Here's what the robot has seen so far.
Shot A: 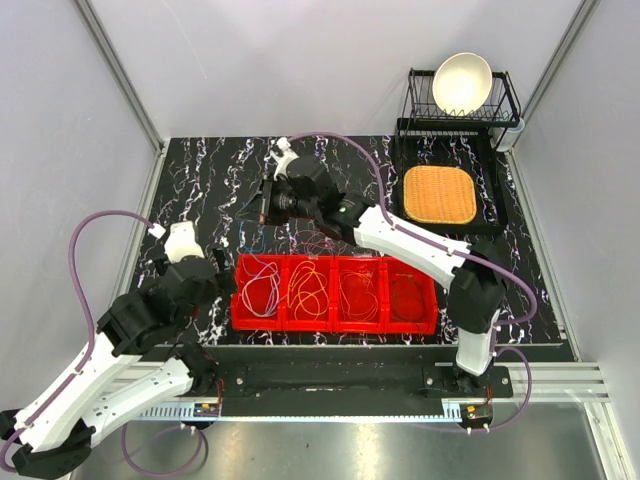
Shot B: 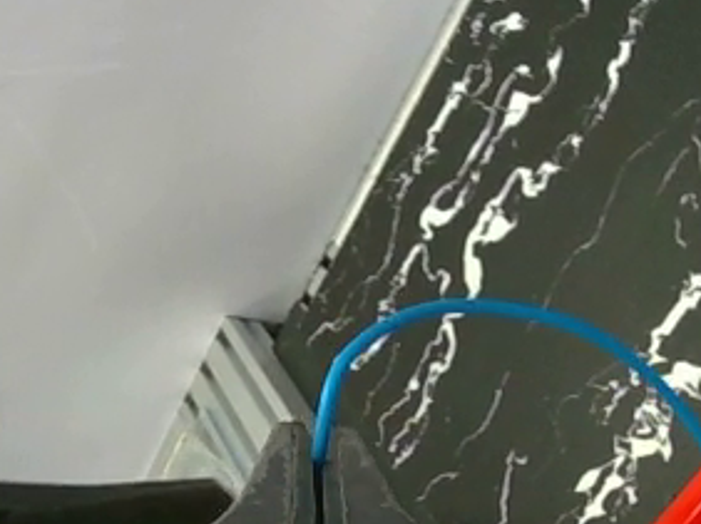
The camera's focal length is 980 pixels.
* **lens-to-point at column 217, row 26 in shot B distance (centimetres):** 56.1
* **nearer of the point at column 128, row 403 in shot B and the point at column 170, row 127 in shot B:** point at column 170, row 127 in shot B
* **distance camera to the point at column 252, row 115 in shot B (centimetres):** 60.4
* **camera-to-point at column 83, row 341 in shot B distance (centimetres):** 64.6
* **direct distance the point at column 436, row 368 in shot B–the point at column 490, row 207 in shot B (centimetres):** 9.0
